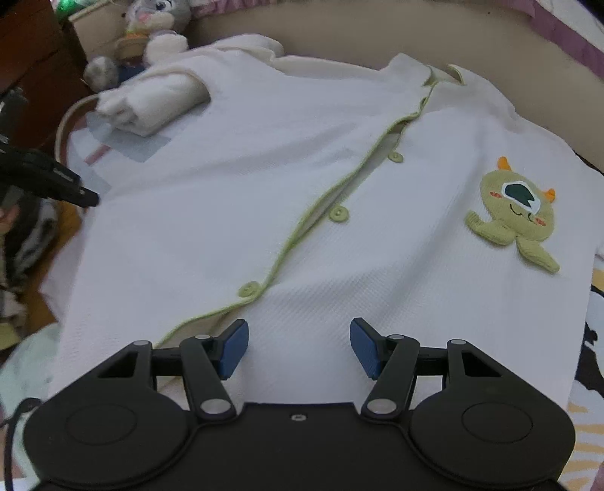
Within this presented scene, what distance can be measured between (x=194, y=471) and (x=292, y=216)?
8.23 inches

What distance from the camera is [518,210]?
20.9cm

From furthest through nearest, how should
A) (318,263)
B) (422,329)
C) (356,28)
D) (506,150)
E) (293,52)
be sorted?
(293,52), (356,28), (506,150), (318,263), (422,329)

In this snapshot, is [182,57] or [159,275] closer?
[159,275]

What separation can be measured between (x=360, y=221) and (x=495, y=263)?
0.386ft

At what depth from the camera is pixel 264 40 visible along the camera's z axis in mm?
464

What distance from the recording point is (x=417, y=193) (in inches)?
9.01

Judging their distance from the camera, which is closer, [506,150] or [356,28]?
[506,150]

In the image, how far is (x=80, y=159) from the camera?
16.39 inches

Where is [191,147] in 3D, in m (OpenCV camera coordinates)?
(-0.146, -0.149, 0.328)

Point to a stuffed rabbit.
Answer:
[158,27]

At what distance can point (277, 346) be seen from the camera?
0.174 meters

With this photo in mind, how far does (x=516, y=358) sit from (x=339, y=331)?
5.21 inches

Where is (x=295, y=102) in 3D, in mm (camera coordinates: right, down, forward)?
(-10, -223, 351)

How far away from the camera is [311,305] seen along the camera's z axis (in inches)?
7.38

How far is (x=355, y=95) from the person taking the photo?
1.143 feet

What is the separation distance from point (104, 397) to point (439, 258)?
21.2 centimetres

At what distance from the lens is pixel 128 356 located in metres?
0.076
